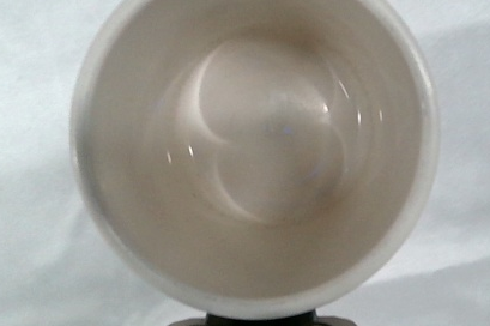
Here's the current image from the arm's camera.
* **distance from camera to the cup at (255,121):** 18.9 cm
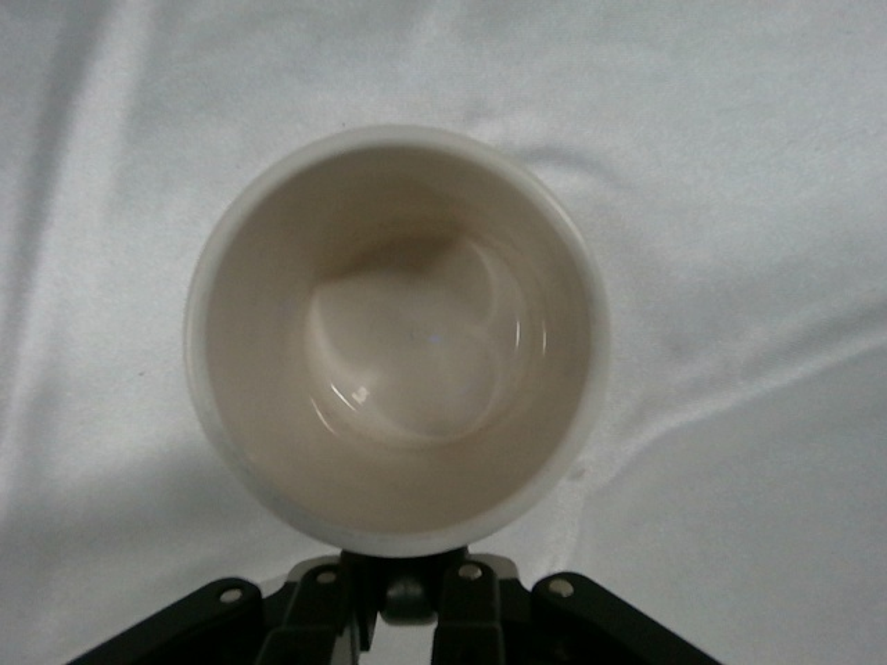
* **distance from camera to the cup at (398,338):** 18.0 cm
